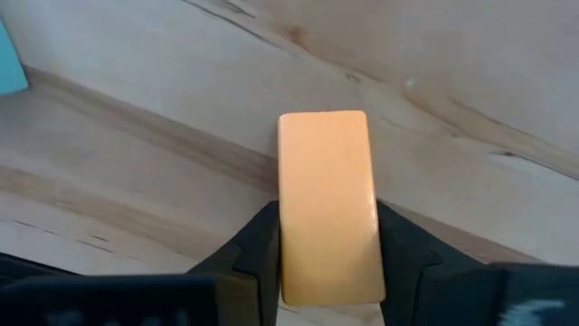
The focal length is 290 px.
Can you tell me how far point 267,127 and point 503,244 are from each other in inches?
4.39

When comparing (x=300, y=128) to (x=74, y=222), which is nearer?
(x=300, y=128)

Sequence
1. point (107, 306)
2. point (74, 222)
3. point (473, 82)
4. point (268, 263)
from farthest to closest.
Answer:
point (74, 222), point (473, 82), point (268, 263), point (107, 306)

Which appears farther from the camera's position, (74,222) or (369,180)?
(74,222)

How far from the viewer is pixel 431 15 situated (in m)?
0.085

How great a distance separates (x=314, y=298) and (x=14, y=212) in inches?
5.16

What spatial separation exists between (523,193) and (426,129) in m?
0.050

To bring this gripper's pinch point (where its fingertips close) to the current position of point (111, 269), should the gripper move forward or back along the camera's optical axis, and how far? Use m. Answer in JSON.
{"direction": "forward", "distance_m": 0.027}

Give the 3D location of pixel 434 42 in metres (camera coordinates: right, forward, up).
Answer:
(0.042, 0.088, 0.037)

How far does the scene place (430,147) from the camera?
104 mm

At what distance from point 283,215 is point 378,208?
0.032m

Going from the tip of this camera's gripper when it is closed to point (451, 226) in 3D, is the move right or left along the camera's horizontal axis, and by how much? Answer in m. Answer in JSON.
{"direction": "right", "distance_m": 0.054}

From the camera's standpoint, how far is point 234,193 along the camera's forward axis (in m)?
0.115

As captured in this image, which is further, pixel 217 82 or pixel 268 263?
pixel 217 82

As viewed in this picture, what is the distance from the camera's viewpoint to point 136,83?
0.096 metres

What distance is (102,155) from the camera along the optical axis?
0.109 metres

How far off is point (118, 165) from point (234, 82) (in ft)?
0.186

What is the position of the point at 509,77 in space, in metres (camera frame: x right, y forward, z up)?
(0.068, 0.092, 0.028)

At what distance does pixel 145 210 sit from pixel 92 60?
0.194ft

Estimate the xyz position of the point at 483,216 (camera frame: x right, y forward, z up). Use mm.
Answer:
(76, 118, -21)

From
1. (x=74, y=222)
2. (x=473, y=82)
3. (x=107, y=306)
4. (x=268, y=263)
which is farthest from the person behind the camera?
(x=74, y=222)

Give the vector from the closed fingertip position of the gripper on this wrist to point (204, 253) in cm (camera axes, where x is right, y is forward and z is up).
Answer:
(-5.1, 2.1, -2.1)

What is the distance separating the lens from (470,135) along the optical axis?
0.334 ft

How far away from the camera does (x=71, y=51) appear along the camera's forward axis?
92 mm

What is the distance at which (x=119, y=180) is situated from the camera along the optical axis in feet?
0.373

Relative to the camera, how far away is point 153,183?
114 mm

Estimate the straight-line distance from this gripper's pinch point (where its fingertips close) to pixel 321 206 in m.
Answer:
0.024
